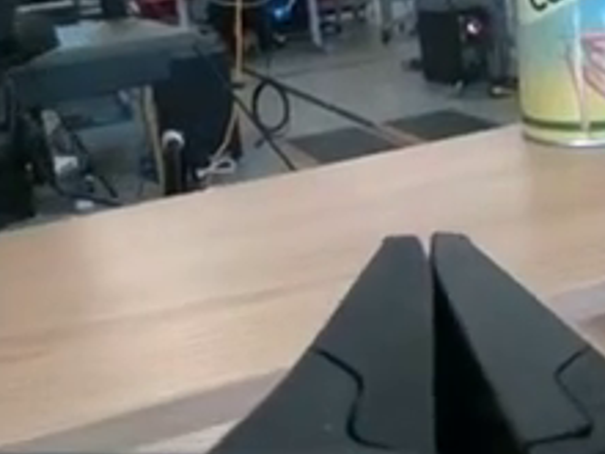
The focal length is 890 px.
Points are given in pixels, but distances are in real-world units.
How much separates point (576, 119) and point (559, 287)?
0.525ft

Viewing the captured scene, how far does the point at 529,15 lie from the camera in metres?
0.421

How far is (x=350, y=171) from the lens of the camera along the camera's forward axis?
43.9 cm

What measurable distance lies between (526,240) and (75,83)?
1.105 metres

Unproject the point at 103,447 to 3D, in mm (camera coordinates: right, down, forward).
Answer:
(-56, 61, 258)

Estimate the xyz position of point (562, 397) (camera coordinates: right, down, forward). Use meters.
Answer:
(0.019, 0.012, 0.067)

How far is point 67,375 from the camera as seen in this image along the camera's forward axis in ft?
0.928

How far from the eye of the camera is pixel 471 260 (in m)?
0.097

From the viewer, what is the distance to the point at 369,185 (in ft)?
1.372

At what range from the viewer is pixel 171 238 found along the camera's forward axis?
38.1cm

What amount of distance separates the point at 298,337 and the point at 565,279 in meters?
0.092

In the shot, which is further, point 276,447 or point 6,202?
point 6,202

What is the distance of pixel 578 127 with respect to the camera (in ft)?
1.419

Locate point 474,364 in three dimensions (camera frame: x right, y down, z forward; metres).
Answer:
(0.015, 0.012, 0.078)

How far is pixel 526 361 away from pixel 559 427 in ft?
0.034

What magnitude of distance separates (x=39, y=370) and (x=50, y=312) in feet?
0.149

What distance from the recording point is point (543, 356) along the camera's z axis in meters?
0.074

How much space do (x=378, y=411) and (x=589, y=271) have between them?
0.844ft

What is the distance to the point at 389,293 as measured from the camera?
3.46 inches
